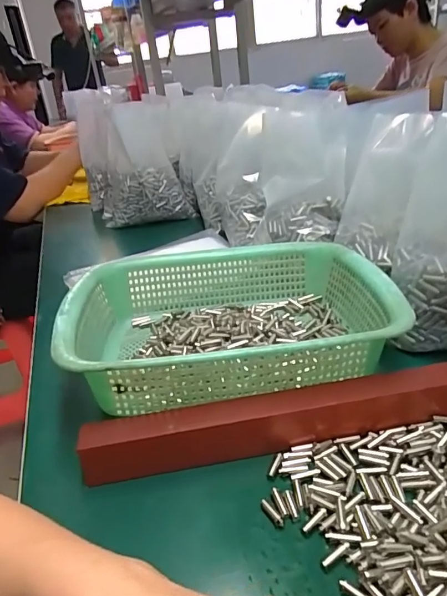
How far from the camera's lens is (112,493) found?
322 millimetres

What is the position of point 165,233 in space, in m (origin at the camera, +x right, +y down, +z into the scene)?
(-0.120, -0.133, 0.909)

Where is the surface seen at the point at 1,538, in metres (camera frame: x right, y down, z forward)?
(-0.118, 0.128, 0.234)

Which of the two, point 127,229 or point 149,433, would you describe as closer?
point 149,433

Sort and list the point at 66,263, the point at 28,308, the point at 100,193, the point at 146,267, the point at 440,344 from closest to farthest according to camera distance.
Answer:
the point at 440,344
the point at 146,267
the point at 66,263
the point at 100,193
the point at 28,308

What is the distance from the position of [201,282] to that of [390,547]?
0.342 metres

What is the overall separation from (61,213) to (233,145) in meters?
0.546

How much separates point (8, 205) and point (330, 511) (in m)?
1.056

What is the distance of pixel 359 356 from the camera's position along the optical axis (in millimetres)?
357

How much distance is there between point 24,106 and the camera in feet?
7.152

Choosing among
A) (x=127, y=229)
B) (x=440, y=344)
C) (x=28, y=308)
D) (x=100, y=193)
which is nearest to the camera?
(x=440, y=344)

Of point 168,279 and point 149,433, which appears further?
point 168,279

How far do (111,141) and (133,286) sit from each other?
0.554m

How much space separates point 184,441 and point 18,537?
0.392ft

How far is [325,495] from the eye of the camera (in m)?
0.291

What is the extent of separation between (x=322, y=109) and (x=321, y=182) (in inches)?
5.85

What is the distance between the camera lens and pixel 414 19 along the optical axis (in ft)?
4.317

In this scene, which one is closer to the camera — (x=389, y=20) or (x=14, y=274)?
(x=14, y=274)

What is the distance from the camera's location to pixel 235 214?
0.704 metres

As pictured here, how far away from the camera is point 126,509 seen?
1.020ft

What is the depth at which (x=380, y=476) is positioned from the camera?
301mm

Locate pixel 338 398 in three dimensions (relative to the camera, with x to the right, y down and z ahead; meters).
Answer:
(0.086, 0.075, 0.329)

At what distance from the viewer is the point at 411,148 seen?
42.4cm
